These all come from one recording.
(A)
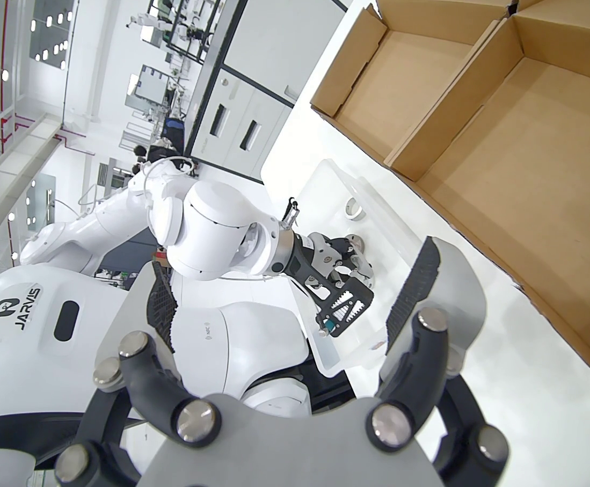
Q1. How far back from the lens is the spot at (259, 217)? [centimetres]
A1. 29.4 cm.

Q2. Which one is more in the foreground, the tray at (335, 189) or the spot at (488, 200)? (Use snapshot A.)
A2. The spot at (488, 200).

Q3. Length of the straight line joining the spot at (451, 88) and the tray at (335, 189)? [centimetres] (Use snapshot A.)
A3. 23.4 cm.

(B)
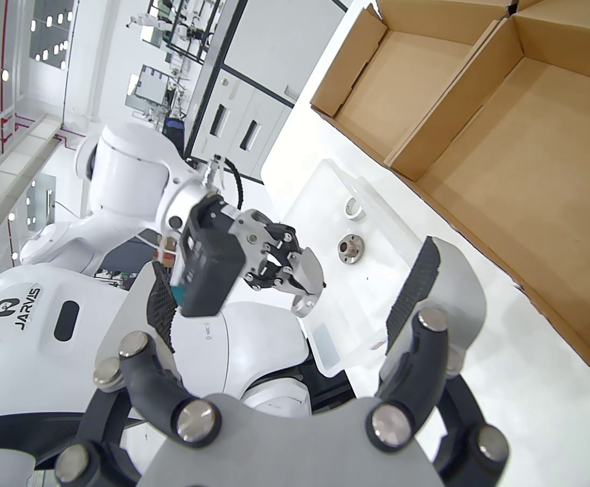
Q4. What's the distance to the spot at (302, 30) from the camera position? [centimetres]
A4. 86.2 cm.

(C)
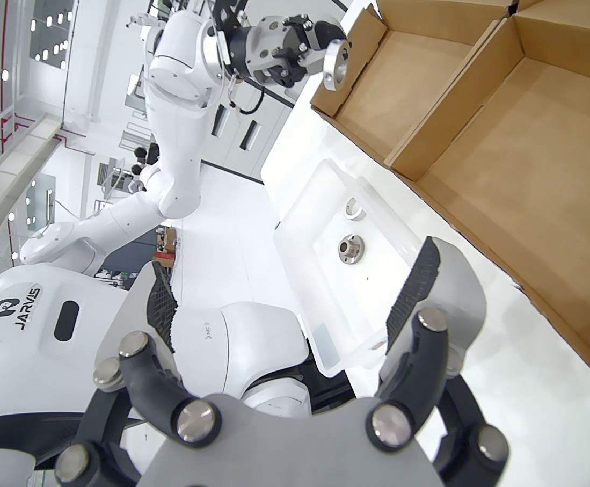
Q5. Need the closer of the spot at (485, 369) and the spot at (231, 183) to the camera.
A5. The spot at (485, 369).

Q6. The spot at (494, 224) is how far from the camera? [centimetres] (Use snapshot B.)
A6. 29.4 cm.

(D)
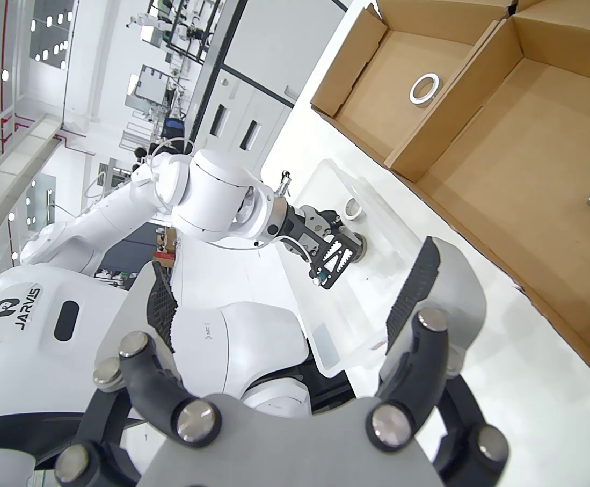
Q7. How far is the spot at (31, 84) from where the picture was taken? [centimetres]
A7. 464.3 cm.

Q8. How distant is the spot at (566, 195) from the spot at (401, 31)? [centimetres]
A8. 44.3 cm.

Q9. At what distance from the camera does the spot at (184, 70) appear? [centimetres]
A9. 418.3 cm.

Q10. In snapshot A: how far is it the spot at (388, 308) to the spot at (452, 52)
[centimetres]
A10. 41.5 cm.

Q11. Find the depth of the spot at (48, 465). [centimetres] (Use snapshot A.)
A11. 33.6 cm.

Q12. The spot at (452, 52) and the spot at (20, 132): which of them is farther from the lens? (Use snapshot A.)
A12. The spot at (20, 132).

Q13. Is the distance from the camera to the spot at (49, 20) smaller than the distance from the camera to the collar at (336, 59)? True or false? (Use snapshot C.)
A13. False.

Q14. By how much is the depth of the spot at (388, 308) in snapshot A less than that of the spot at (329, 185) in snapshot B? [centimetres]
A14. 8.0 cm.

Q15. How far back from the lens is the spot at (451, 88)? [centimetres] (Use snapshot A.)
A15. 30.6 cm.

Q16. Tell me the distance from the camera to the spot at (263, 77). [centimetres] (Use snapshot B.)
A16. 91.5 cm.

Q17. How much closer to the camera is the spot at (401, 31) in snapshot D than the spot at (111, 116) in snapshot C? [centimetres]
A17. 472.5 cm.

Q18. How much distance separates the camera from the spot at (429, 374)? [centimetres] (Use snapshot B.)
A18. 6.3 cm.

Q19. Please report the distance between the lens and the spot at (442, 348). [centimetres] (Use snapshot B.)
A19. 6.8 cm.

